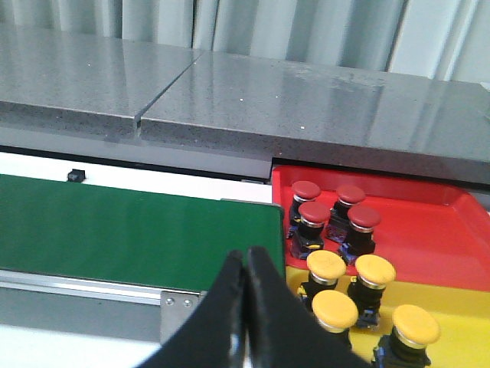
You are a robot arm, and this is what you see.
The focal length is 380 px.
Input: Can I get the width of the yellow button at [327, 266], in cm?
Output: About 3.4 cm
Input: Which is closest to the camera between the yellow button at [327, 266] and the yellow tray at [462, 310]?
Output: The yellow button
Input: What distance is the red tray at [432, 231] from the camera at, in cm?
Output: About 56.3 cm
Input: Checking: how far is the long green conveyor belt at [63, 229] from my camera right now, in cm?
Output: About 38.3 cm
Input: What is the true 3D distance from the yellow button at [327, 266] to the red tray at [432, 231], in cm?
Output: About 28.4 cm
